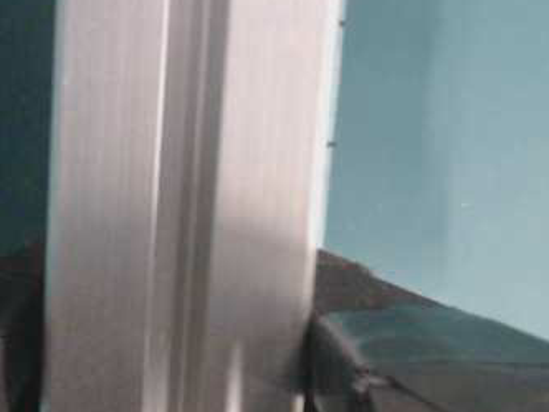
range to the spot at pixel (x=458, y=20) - 16.7 centimetres
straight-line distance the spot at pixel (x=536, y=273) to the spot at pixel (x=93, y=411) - 8.8 centimetres
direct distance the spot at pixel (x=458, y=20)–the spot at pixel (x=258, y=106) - 6.5 centimetres
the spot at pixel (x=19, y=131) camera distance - 16.0 centimetres
